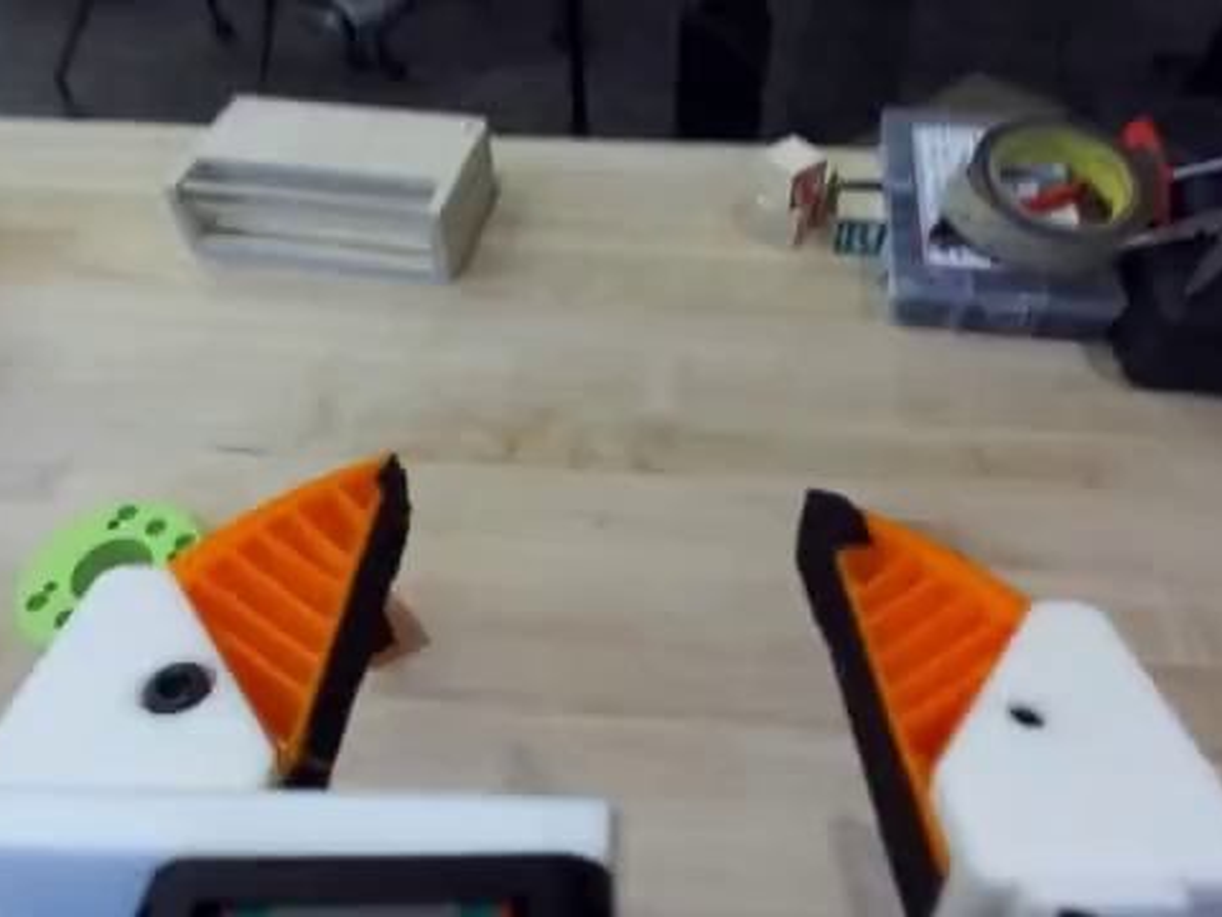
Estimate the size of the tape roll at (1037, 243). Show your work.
Actual span ~ 9.9 cm
Edge pixels: (979, 145), (1120, 246)
Span in the image = sqrt((1120 - 979)**2 + (246 - 145)**2) = 173 px
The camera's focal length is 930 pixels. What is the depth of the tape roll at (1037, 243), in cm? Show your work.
Distance = focal length * actual span / span in the image = 930 * 9.9 / 173 = 53.2 cm
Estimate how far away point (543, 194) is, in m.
0.66
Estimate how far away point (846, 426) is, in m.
0.52
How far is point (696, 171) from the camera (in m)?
0.67
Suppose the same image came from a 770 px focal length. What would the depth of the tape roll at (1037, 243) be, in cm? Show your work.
Distance = focal length * actual span / span in the image = 770 * 9.9 / 173 = 44.1 cm
